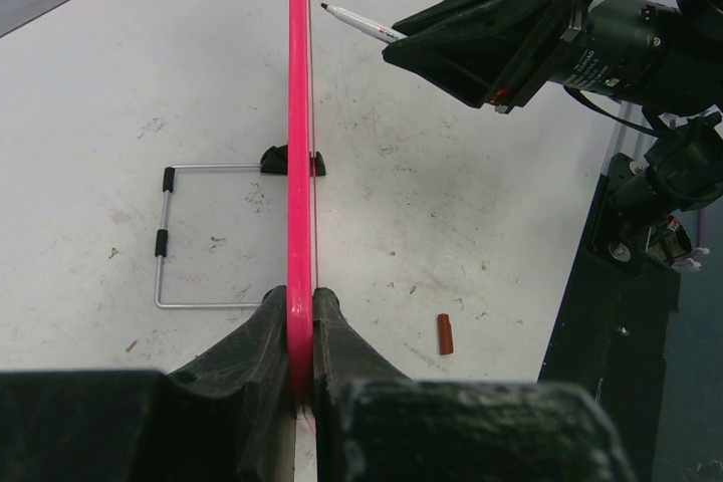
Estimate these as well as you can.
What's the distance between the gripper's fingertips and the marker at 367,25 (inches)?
Approximately 9.1 inches.

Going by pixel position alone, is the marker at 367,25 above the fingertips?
Yes.

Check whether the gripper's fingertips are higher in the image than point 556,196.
No.

